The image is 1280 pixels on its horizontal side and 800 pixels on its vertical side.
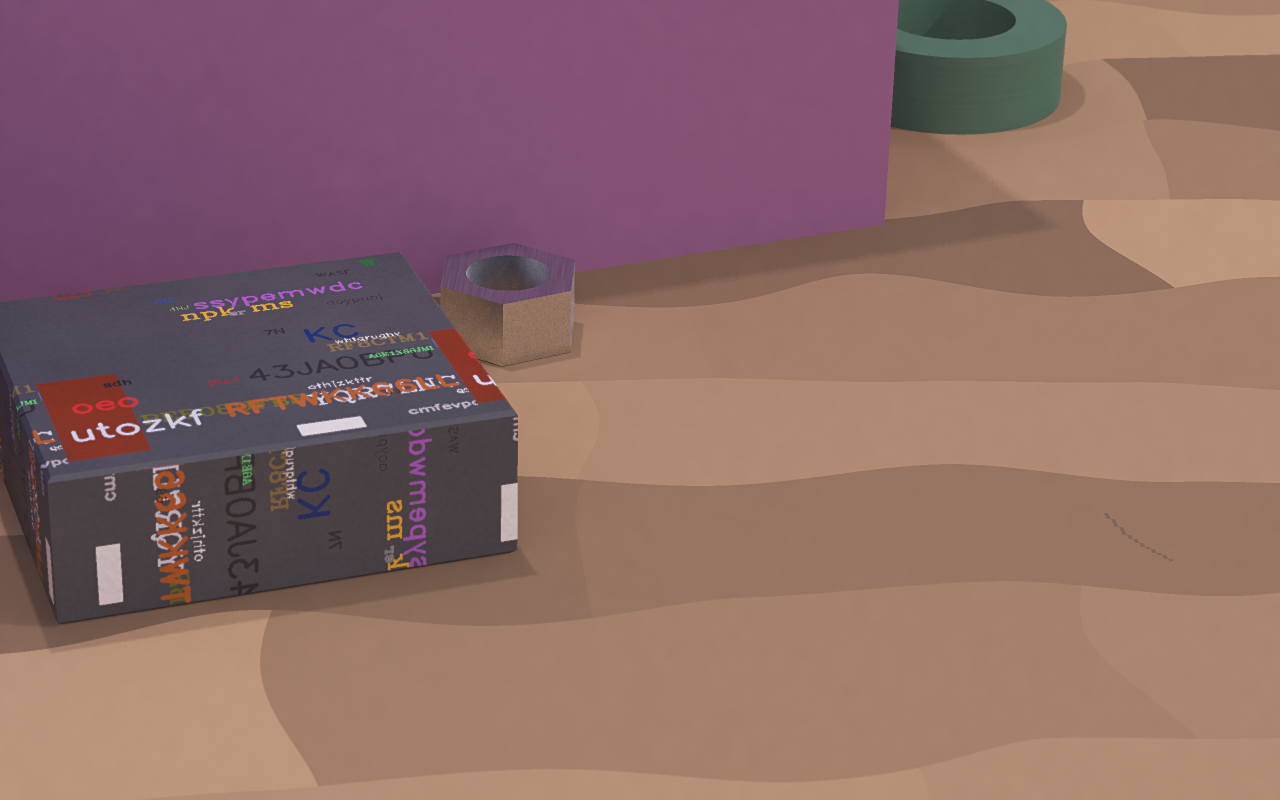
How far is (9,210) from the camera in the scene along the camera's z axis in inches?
22.90

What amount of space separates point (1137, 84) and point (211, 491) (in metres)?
0.321

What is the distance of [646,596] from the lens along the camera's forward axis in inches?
20.45

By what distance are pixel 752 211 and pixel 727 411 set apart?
0.079 meters

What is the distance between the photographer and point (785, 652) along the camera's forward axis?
0.504 meters

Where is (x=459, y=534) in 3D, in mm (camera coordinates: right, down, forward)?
(-31, 23, 525)

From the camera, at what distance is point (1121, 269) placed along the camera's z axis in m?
0.645

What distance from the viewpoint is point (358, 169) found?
607mm

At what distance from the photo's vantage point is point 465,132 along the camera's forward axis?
613 millimetres

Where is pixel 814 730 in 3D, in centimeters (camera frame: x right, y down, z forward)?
(2.8, 5.2, 48.3)

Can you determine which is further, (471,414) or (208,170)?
(208,170)

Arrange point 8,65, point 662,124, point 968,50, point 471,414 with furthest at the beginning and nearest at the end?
point 968,50 > point 662,124 > point 8,65 > point 471,414

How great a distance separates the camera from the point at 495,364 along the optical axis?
23.52 inches

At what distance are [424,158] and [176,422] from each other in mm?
118

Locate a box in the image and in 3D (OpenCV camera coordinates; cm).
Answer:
(248, 436), at (-6.5, 0.6, 50.8)

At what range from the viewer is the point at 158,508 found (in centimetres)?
50.3

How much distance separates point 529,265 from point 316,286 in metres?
0.062

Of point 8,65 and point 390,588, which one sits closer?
point 390,588
